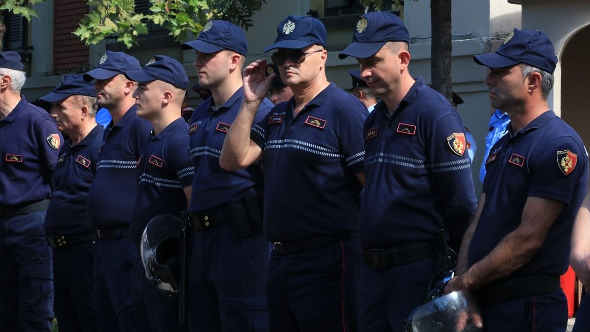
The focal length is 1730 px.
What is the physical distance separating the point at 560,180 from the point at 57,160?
297 inches

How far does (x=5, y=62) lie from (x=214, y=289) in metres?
5.24

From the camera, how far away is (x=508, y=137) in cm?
802

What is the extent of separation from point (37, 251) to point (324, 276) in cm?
574

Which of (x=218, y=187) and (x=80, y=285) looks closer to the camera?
(x=218, y=187)

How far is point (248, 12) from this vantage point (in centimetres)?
1914

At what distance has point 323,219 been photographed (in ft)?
30.3

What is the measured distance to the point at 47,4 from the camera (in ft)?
101

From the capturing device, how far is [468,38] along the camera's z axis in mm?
19303

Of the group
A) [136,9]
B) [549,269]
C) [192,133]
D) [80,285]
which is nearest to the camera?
[549,269]

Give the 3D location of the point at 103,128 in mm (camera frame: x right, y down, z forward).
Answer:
(-1524, -296, 13842)

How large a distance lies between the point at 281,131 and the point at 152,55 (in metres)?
17.6

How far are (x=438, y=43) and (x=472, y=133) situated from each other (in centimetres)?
465

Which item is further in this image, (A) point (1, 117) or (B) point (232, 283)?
(A) point (1, 117)

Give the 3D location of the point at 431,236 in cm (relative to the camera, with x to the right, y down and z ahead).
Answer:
(65, 34, 834)

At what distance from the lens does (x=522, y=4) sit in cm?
1681

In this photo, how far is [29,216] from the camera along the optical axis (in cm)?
1452

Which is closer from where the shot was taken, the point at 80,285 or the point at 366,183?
the point at 366,183

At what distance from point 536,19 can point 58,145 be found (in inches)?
195

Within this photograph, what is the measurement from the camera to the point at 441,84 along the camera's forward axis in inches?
588

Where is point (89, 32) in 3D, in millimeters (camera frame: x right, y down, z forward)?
(-2258, -1464, 19032)

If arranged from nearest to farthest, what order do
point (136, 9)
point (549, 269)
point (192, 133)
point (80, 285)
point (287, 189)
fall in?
point (549, 269) < point (287, 189) < point (192, 133) < point (80, 285) < point (136, 9)

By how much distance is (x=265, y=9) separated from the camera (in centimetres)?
2367
